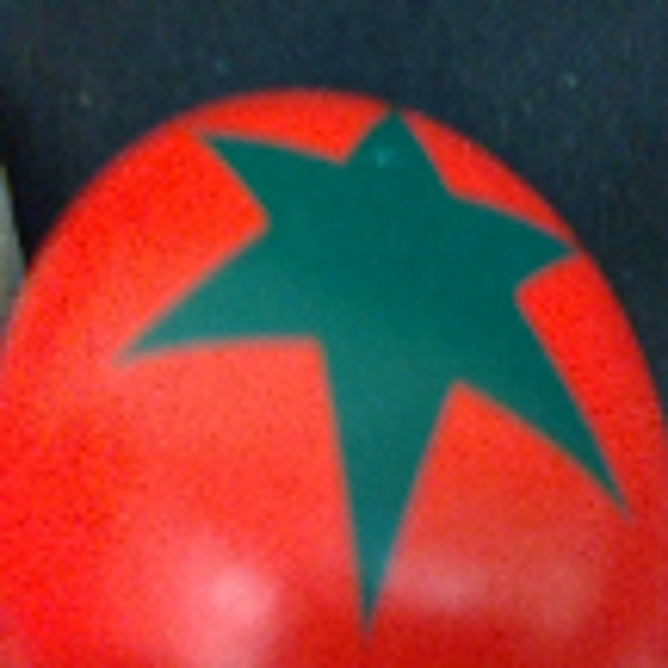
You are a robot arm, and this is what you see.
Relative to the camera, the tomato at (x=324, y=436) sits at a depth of 3.4 centimetres.
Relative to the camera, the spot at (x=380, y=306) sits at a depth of 3.8 centimetres.
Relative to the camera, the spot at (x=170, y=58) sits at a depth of 6.2 centimetres.
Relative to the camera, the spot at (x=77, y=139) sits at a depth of 6.5 centimetres.
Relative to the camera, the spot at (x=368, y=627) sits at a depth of 3.3 centimetres.
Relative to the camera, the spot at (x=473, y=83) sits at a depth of 6.2 centimetres.
